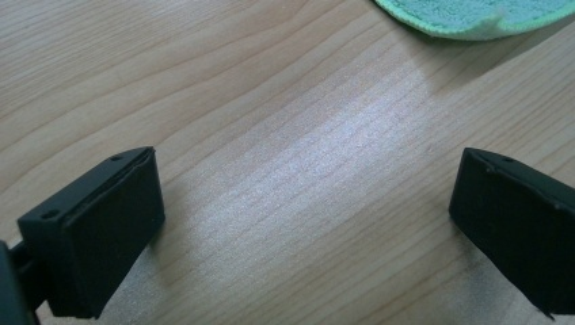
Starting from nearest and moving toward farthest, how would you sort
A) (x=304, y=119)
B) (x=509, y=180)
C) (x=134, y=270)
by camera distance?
(x=509, y=180), (x=134, y=270), (x=304, y=119)

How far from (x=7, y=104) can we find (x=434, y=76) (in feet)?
0.552

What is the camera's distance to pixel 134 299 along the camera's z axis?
0.287ft

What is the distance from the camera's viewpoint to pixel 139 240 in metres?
0.075

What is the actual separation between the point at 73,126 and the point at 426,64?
141 mm

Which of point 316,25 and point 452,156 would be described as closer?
point 452,156

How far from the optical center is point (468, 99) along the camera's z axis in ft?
0.379

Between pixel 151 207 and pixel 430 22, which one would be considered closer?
pixel 151 207

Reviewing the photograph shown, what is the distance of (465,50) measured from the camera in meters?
0.125

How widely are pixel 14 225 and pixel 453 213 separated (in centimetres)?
14.3

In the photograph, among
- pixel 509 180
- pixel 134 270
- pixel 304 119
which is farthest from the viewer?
pixel 304 119

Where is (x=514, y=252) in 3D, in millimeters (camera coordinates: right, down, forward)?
(52, 21, 67)

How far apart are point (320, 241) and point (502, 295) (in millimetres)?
57

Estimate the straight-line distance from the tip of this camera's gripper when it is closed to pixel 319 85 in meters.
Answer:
0.029

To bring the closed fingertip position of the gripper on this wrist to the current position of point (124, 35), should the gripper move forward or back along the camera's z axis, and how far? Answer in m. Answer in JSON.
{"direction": "forward", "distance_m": 0.018}

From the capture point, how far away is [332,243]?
94 mm

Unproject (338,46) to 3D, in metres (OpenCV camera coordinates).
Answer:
(0.022, -0.049, 0.125)

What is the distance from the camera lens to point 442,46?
12.6 centimetres

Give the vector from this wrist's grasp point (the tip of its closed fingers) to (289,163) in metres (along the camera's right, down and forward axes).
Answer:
(-0.004, 0.005, -0.003)

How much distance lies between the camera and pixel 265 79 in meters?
0.118

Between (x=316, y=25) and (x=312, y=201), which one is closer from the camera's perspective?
(x=312, y=201)

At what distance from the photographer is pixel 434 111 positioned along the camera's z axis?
4.45 inches

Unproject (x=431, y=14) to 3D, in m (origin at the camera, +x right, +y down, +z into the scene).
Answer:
(0.064, -0.066, 0.130)

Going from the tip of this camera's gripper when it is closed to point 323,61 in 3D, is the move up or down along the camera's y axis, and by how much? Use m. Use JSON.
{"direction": "up", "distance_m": 0.037}

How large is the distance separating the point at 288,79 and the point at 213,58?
3.3 cm

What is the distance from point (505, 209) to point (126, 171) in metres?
0.091

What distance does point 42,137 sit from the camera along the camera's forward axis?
0.107 metres
